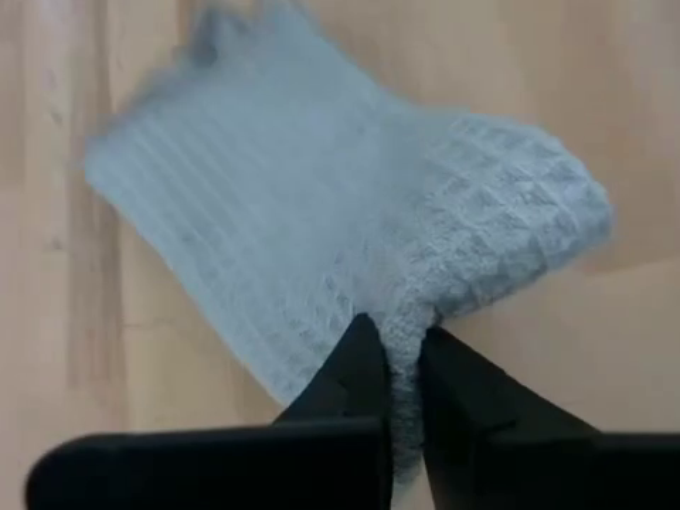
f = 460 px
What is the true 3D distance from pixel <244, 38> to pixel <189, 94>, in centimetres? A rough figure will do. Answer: 3 centimeters.
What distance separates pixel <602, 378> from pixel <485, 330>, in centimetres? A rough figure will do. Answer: 4 centimeters.
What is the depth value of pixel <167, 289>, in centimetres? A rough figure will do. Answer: 20 centimeters.
